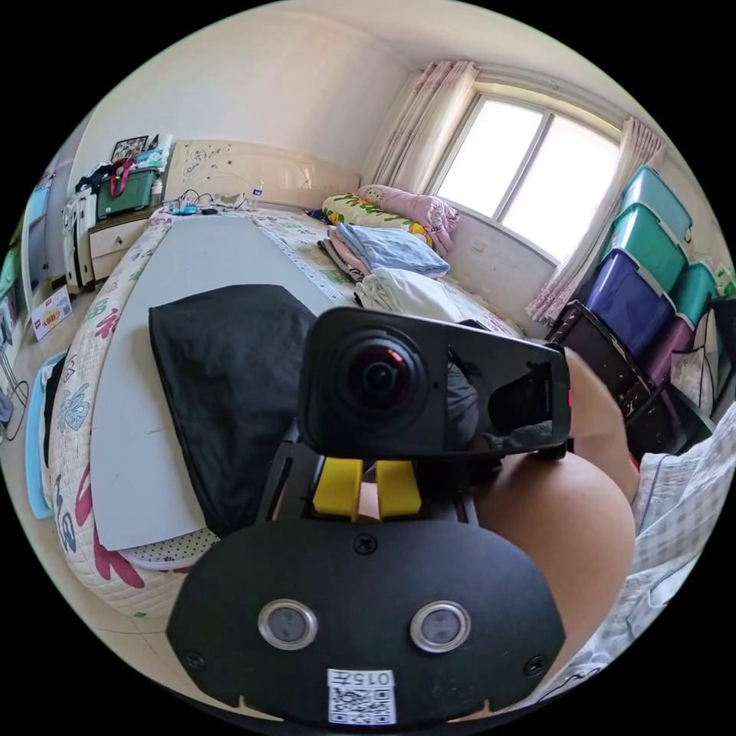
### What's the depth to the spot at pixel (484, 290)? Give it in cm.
163.8 cm.

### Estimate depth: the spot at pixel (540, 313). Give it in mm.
1225 mm.

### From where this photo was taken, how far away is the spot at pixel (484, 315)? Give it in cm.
121.5 cm.

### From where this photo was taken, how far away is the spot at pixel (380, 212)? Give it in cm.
146.2 cm.

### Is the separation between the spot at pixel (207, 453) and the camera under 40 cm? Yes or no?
Yes.

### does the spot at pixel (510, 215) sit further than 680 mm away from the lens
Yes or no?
Yes.

